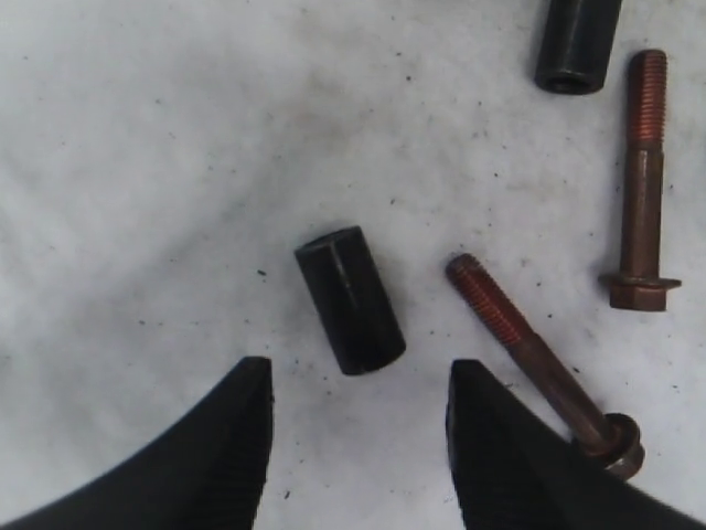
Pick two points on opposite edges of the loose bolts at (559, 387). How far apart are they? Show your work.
Real span ≈ 7.2 cm
Endpoints: (446, 271), (639, 468)
Span in pixels = √((639 − 446)² + (468 − 271)²) = 276 px
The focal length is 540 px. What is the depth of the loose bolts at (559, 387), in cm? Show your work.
Distance from the camera = focal length × real span ÷ span in pixels = 540 × 7.2 ÷ 276 = 14.1 cm
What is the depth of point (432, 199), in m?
0.147
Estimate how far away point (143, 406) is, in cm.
13.3
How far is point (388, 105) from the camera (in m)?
0.143
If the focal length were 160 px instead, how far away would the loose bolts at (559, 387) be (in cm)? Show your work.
Distance from the camera = focal length × real span ÷ span in pixels = 160 × 7.2 ÷ 276 = 4.2 cm
